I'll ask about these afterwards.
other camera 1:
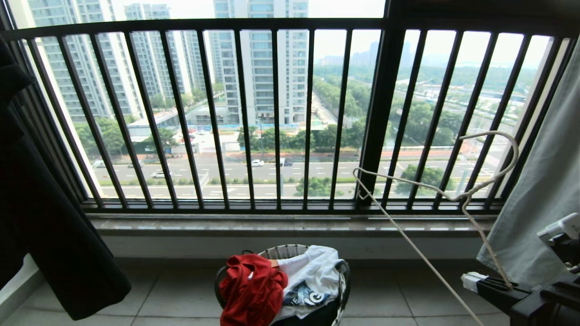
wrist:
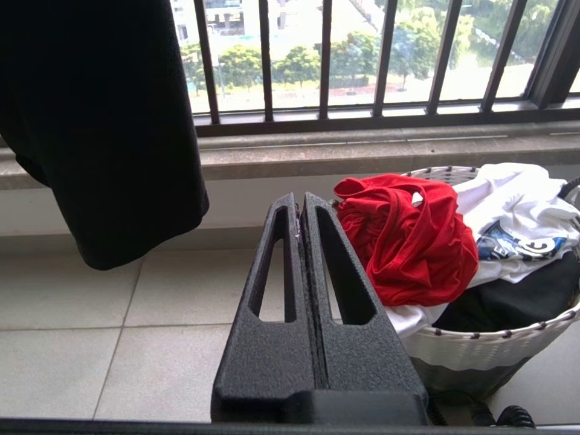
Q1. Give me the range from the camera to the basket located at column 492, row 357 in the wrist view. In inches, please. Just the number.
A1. 21.0

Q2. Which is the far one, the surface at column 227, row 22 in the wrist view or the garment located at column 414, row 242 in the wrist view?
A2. surface at column 227, row 22 in the wrist view

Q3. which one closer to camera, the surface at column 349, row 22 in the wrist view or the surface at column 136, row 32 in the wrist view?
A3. surface at column 136, row 32 in the wrist view

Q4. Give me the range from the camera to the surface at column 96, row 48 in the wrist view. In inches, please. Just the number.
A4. 9.4

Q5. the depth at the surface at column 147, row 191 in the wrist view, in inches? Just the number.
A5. 12.8

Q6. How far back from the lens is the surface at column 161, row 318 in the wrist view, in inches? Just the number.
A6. 35.9

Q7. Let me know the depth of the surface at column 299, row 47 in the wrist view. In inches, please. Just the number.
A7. 34.2

